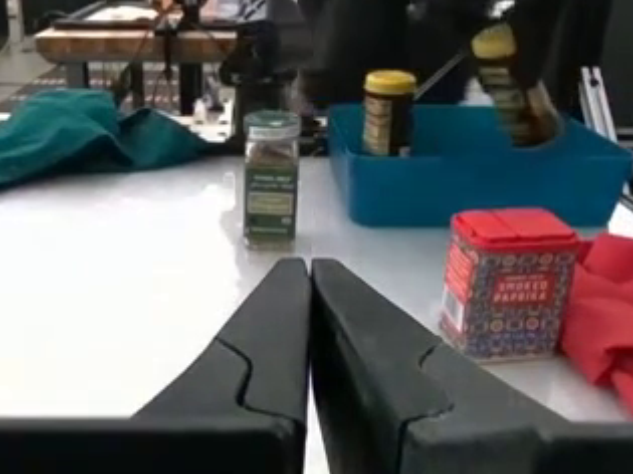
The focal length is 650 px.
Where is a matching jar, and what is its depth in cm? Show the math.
Position in the image: (388, 113)
Opposite edges: (387, 156), (390, 71)
Size in the image = sqrt((390 - 387)^2 + (156 - 71)^2) = 85 px
True size: about 7.6 cm
Depth = focal length * true size / size in the image = 650 * 7.6 / 85 = 58.1 cm
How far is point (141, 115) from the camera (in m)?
0.750
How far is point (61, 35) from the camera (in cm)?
183.0
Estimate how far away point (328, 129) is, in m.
0.722
